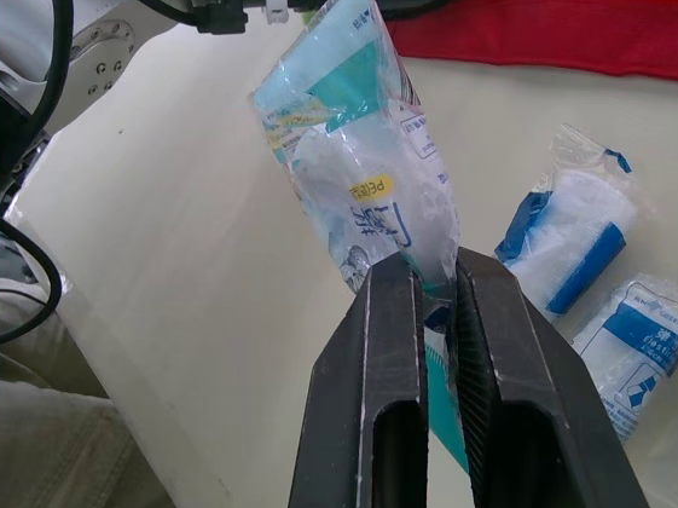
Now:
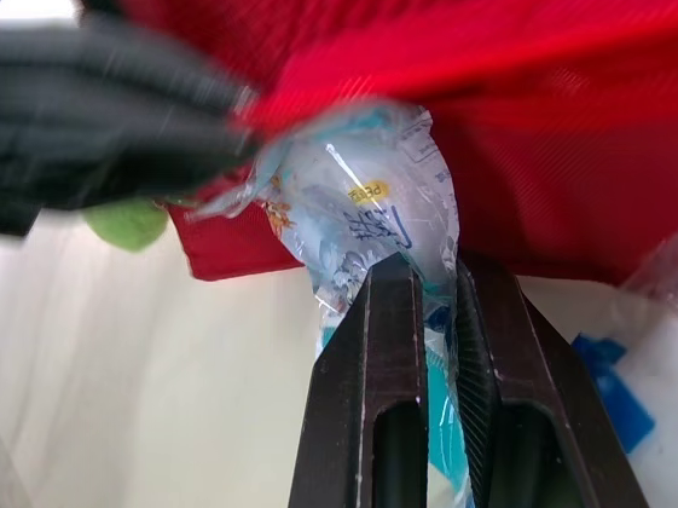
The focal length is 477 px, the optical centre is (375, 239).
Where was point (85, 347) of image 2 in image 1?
[211, 253]
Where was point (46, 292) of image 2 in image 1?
[178, 215]
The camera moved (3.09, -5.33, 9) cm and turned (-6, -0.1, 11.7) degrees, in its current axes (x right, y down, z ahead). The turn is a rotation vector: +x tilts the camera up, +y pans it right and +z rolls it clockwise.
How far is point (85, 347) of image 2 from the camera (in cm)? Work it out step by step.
In image 1: (211, 253)
Lens distortion: small
With the camera's turn undone = (211, 253) rotated by (6, 0.1, -11.7) degrees = (213, 236)
Shift in x = 213 − 85 = 128 px
Pixels from centre = 213 − 375 = -162 px
Depth = (focal length × move right − pixels from centre × move ahead) / shift = (477 × 3.09 − (-162) × 9) / 128 = (1473.93 − (-1458)) / 128 = 2931.93 / 128 = 22.9 cm
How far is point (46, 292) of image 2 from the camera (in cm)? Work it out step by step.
In image 1: (178, 215)
Lens distortion: small
With the camera's turn undone = (178, 215) rotated by (6, 0.1, -11.7) degrees = (172, 206)
Shift in x = 172 − 46 = 126 px
Pixels from centre = 172 − 375 = -203 px
Depth = (focal length × move right − pixels from centre × move ahead) / shift = (477 × 3.09 − (-203) × 9) / 126 = (1473.93 − (-1827)) / 126 = 3300.93 / 126 = 26.2 cm
